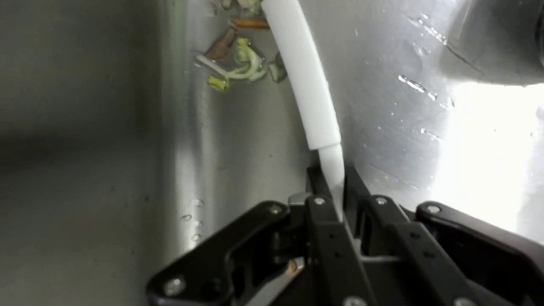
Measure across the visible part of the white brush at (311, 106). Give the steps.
True size ≈ 1.7 cm
Endpoints: (299, 111), (331, 100)
Apparent size = √((331 - 299)² + (111 - 100)²) = 34 px
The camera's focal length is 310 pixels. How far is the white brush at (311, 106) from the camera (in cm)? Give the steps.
Distance from the camera = focal length · true size / apparent size = 310 · 1.7 / 34 = 15.5 cm
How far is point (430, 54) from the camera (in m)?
0.151
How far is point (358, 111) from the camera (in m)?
0.164
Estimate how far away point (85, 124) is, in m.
0.177
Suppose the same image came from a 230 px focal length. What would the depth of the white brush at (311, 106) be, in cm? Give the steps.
Distance from the camera = focal length · true size / apparent size = 230 · 1.7 / 34 = 11.5 cm
